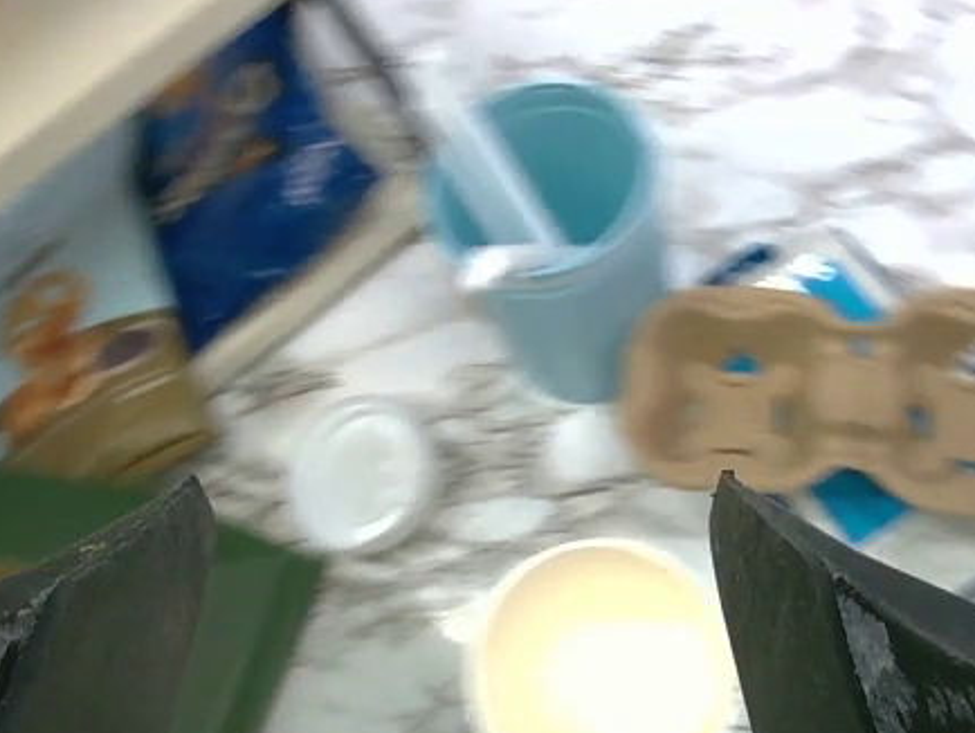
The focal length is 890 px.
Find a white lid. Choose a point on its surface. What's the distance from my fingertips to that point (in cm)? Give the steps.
Where the fingertips would meet: pixel (457, 511), depth ≈ 14.9 cm
White lid: pixel (365, 466), depth ≈ 51.6 cm
Ahead = object depth - fingertip depth = 51.6 - 14.9 = 36.7 cm
Right of the fingertips ≈ -6.9 cm
Down from the fingertips ≈ 2.3 cm
Total distance = √(ahead² + right² + down²) = √(36.7² + (-6.9)² + 2.3²) = 37.4 cm
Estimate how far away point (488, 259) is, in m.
0.338
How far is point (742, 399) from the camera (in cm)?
45.7
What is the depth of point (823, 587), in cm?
10.0
